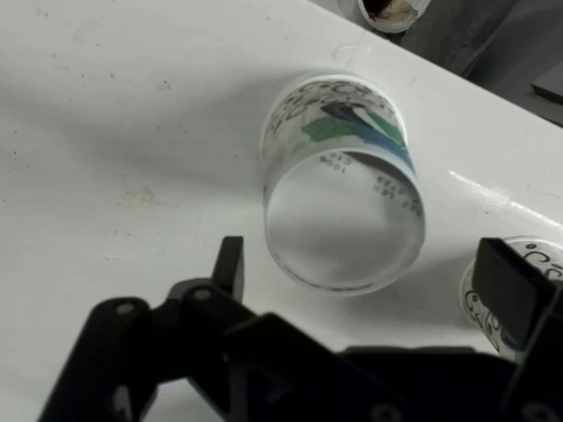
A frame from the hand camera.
**Question:** How far is point (163, 78) located from the white counter at (74, 152)?
**Answer:** Approximately 8.9 cm.

**Question:** Can you see whether point (23, 390) or the white counter at (74, 152) is farther from the camera?
**Answer:** Point (23, 390).

**Question:** Tell me how far into the scene point (60, 217) sits, measured from the camera.
**Answer:** Approximately 33.4 cm.

**Question:** which is nearer, point (559, 78) or point (163, 78)
**Answer:** Point (163, 78).

